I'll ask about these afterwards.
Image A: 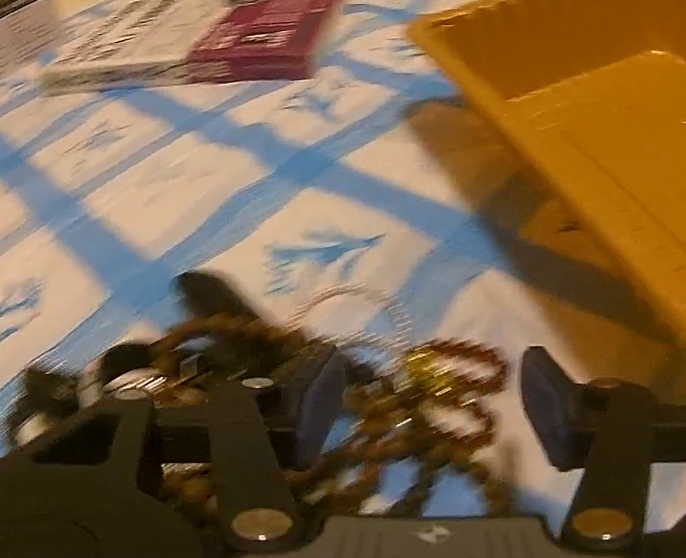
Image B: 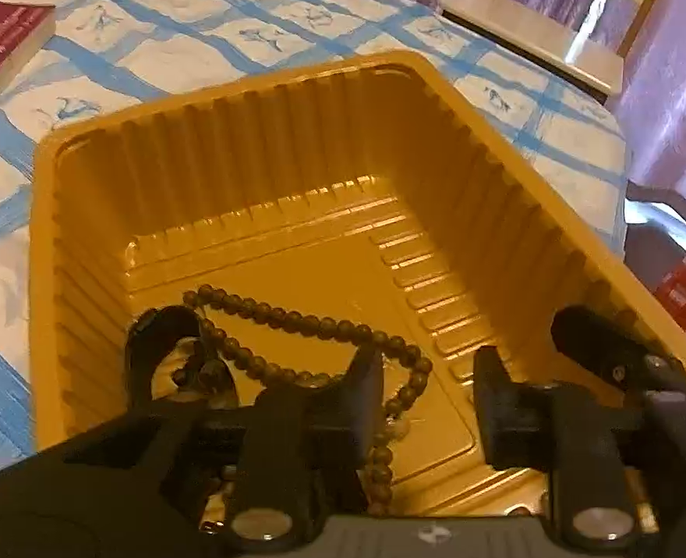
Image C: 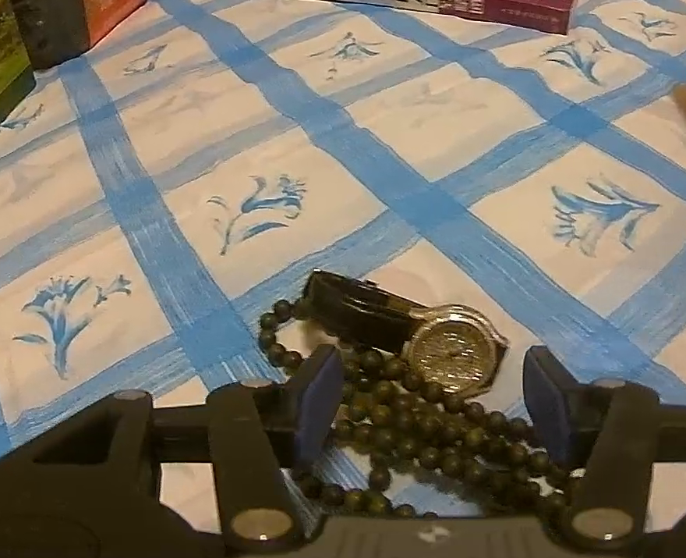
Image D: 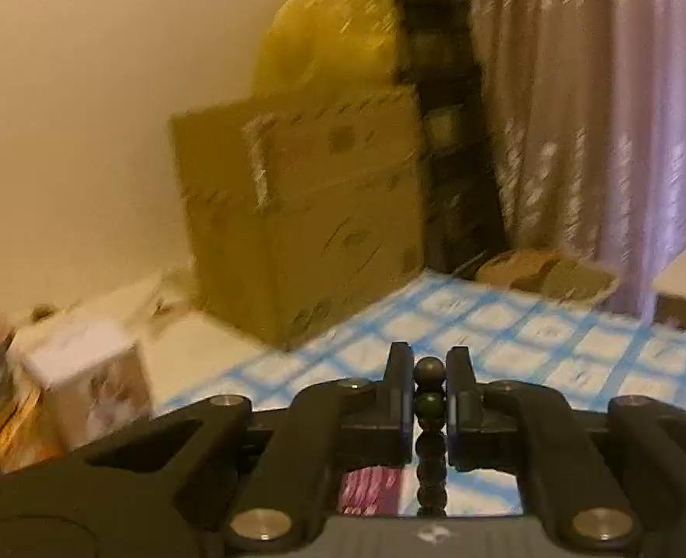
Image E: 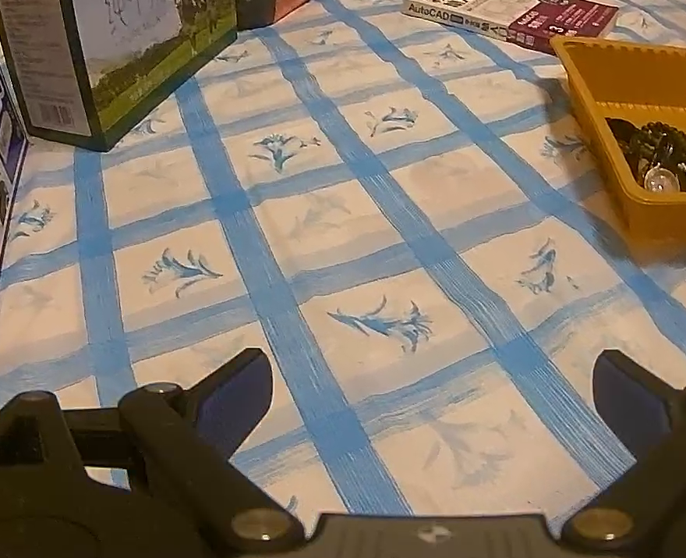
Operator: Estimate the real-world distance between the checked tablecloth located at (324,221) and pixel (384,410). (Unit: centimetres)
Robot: It comes to 16.7 centimetres.
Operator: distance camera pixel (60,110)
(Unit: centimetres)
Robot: Somewhere near 49.4 centimetres.
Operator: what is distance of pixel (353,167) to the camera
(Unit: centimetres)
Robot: 47.6 centimetres or so.
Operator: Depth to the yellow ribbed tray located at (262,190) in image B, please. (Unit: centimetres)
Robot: 31.0 centimetres, roughly.
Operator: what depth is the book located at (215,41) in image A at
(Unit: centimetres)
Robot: Somewhere near 43.3 centimetres.
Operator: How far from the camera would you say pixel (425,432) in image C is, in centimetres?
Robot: 18.5 centimetres from the camera.
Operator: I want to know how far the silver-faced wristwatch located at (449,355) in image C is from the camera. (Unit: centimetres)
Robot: I'd say 20.1 centimetres.
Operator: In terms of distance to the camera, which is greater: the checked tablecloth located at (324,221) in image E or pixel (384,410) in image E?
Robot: I'd go with the checked tablecloth located at (324,221) in image E.
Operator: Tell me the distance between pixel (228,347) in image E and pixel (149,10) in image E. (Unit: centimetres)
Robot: Somewhere around 35.1 centimetres.
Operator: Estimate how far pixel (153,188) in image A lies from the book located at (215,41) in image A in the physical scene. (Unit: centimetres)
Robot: ~17.5 centimetres
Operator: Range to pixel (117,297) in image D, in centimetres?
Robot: Maybe 121.2 centimetres.
